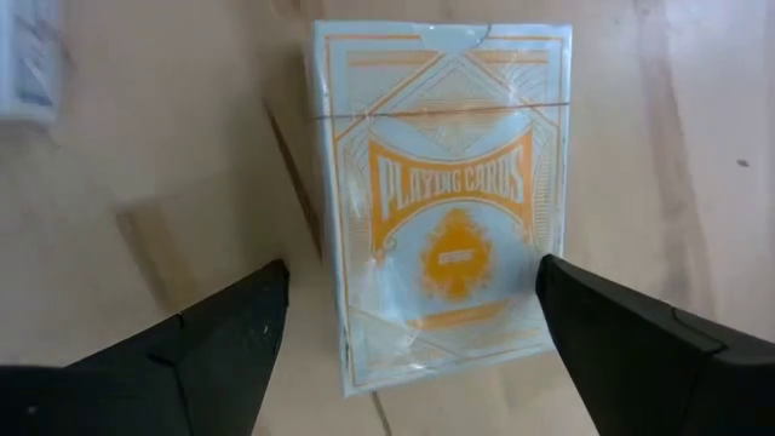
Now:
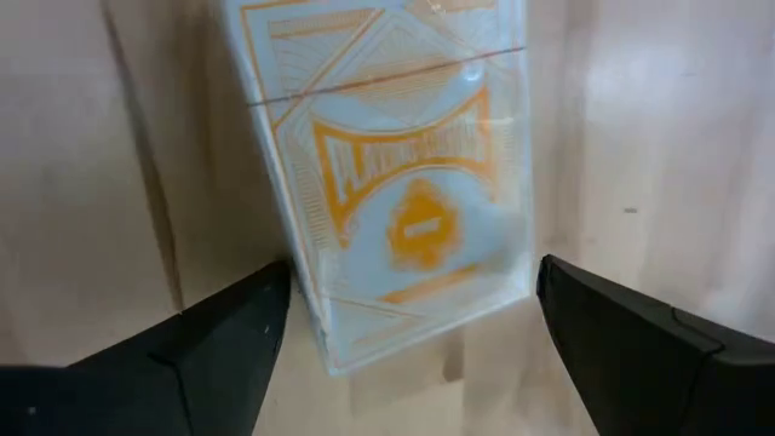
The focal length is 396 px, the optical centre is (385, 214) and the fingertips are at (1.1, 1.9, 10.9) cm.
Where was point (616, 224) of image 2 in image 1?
[732, 177]
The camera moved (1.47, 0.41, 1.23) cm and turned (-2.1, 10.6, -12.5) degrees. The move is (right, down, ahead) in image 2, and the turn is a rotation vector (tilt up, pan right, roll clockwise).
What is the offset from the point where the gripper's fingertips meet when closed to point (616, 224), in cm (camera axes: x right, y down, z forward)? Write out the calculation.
Same point in image 1: (732, 177)
Lens distortion: too large to triangulate
Depth by eye ≈ 15.7 cm
Right of the camera = (x - centre x) · depth / focal length = (616 - 385) · 15.7 / 396 = 9.2 cm
Down from the camera = (y - centre y) · depth / focal length = (224 - 214) · 15.7 / 396 = 0.4 cm
From the fingertips = (right, down, depth) - fingertips = (9.2, 0.4, 15.7) - (1.1, 1.9, 10.9) = (8.1, -1.5, 4.8) cm
Between the fingers? no
